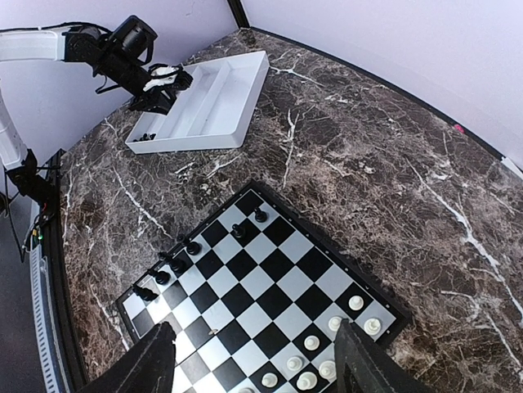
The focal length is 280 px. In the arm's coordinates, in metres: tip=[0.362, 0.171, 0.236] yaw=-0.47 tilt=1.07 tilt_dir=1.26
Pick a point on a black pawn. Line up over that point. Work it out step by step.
Black pawn: pixel (145, 294)
Where the gripper would land: (309, 354)
Error right in the image ≈ -0.212 m
Error up in the image ≈ 0.076 m
Image right, in the arm's axes = (cos(yaw), sin(yaw)) = (cos(-0.47), sin(-0.47)) = (0.892, -0.453)
Image up, in the arm's axes = (-sin(yaw), cos(yaw)) = (0.453, 0.892)
Move = error right × image right + error up × image up = -0.212 × (0.892, -0.453) + 0.076 × (0.453, 0.892) = (-0.155, 0.164) m
Target = tip + move = (0.362, 0.171) + (-0.155, 0.164) = (0.207, 0.335) m
Distance to move = √((-0.155)² + 0.164²) = 0.226 m
Lined up to begin with (within 0.02 m)? 0.226 ≥ 0.02, so no
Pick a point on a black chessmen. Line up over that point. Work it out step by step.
Black chessmen: pixel (193, 249)
Where the gripper would land: (309, 354)
Error right in the image ≈ -0.144 m
Error up in the image ≈ 0.139 m
Image right, in the arm's axes = (cos(yaw), sin(yaw)) = (cos(-0.47), sin(-0.47)) = (0.892, -0.453)
Image up, in the arm's axes = (-sin(yaw), cos(yaw)) = (0.453, 0.892)
Move = error right × image right + error up × image up = -0.144 × (0.892, -0.453) + 0.139 × (0.453, 0.892) = (-0.065, 0.189) m
Target = tip + move = (0.362, 0.171) + (-0.065, 0.189) = (0.297, 0.360) m
Distance to move = √((-0.065)² + 0.189²) = 0.200 m
Lined up to begin with (within 0.02 m)? 0.200 ≥ 0.02, so no
